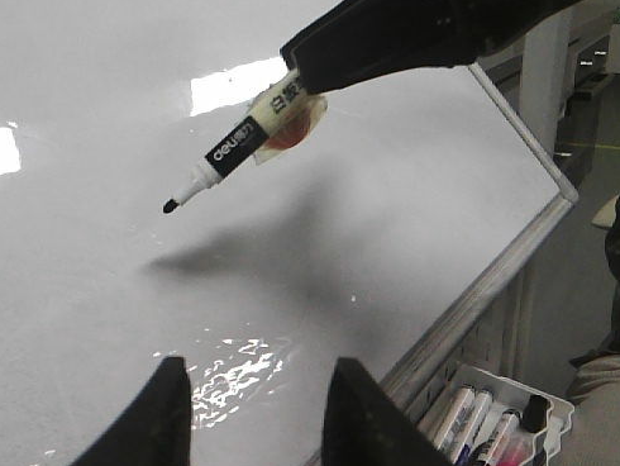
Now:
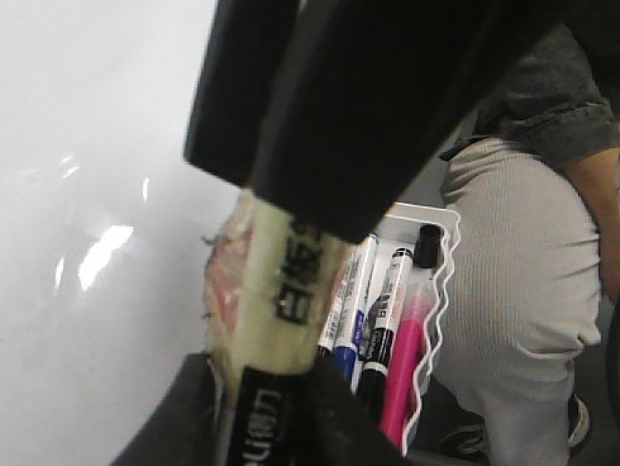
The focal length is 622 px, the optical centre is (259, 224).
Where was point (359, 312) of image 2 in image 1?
[467, 446]
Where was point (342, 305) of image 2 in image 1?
[453, 437]
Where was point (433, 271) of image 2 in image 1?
[535, 433]
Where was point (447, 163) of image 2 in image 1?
[576, 369]
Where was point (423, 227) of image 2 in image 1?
[532, 396]
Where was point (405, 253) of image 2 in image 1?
[514, 413]
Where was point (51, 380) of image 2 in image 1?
[296, 367]
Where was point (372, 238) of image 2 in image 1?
[489, 396]
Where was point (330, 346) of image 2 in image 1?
hidden
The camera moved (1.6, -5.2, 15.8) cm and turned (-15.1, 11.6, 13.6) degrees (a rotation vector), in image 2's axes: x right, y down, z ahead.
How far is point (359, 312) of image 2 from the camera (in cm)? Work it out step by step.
In image 1: (467, 446)
Lens distortion: small
Corrected for the turn = (467, 446) rotated by (15.1, -11.6, -13.6) degrees = (351, 233)
Parallax in y = 233 − 312 = -79 px
Pixels from centre = 233 − 224 = 9 px
Depth = (focal length × move down − pixels from centre × move ahead) / parallax = (622 × (-5.2) − 9 × 15.8) / (-79) = (-3234.4 − 142.2) / (-79) = -3376.6 / (-79) = 42.7 cm
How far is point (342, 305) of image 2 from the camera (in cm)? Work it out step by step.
In image 1: (453, 437)
Lens distortion: small
Corrected for the turn = (453, 437) rotated by (15.1, -11.6, -13.6) degrees = (338, 229)
Parallax in y = 229 − 305 = -76 px
Pixels from centre = 229 − 224 = 5 px
Depth = (focal length × move down − pixels from centre × move ahead) / parallax = (622 × (-5.2) − 5 × 15.8) / (-76) = (-3234.4 − 79) / (-76) = -3313.4 / (-76) = 43.6 cm
